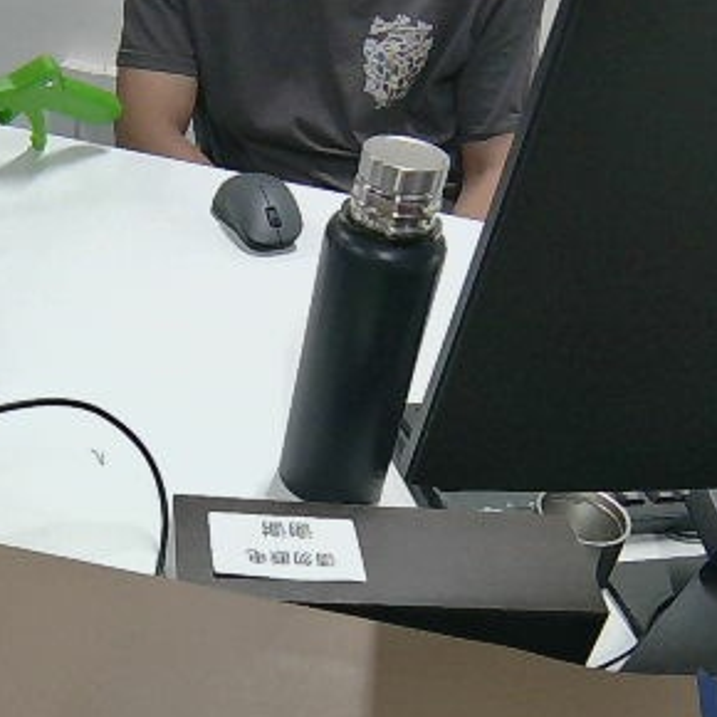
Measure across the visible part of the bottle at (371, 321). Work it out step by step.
Actual size: about 6.6 cm
Endpoints: (309, 309), (421, 331)
Size in pixels = sqrt((421 - 309)^2 + (331 - 309)^2) = 114 px
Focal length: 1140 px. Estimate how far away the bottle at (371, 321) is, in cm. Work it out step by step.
Distance = focal length * actual size / size in pixels = 1140 * 6.6 / 114 = 66.0 cm
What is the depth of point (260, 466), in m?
0.765
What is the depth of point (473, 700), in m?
0.486
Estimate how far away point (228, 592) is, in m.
0.514
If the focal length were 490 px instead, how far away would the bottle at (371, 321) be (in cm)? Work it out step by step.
Distance = focal length * actual size / size in pixels = 490 * 6.6 / 114 = 28.4 cm
